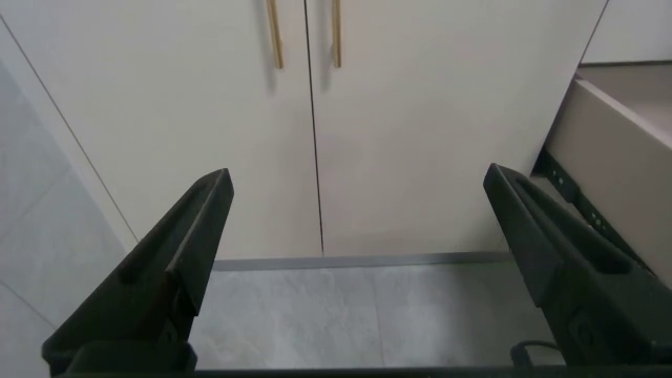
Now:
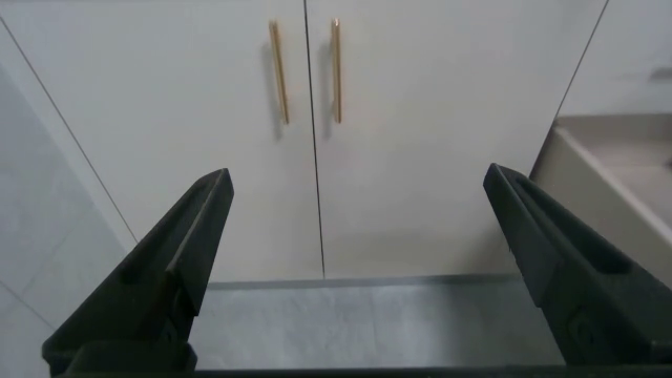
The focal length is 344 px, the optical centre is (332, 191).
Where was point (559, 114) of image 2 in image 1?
[581, 66]
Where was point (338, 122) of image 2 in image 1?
[337, 67]
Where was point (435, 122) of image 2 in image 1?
[444, 72]
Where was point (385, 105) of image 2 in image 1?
[390, 51]
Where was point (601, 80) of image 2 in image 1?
[630, 21]
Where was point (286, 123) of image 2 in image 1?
[279, 68]
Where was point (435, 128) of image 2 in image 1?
[444, 80]
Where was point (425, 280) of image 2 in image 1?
[430, 260]
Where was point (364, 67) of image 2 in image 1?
[367, 4]
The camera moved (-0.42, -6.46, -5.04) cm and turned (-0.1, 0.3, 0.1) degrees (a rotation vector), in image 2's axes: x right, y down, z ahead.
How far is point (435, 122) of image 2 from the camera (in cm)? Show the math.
Match in image 1: (444, 72)
Lens distortion: small
Without the rotation = (444, 72) rotated by (0.1, -0.3, -0.1) degrees = (442, 71)
Parallax in y = 71 - 122 = -51 px
Pixels from centre = 71 - 191 = -120 px
Depth = (focal length · move down - pixels from centre · move ahead) / parallax = (344 · (-6.46) - (-120) · (-5.04)) / (-51) = (-2222.24 - 604.8) / (-51) = -2827.04 / (-51) = 55.4 cm
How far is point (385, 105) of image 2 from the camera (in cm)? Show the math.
Match in image 1: (390, 51)
Lens distortion: small
Without the rotation = (390, 51) rotated by (0.1, -0.3, -0.1) degrees = (388, 50)
Parallax in y = 50 - 105 = -55 px
Pixels from centre = 50 - 191 = -141 px
Depth = (focal length · move down - pixels from centre · move ahead) / parallax = (344 · (-6.46) - (-141) · (-5.04)) / (-55) = (-2222.24 - 710.64) / (-55) = -2932.88 / (-55) = 53.3 cm
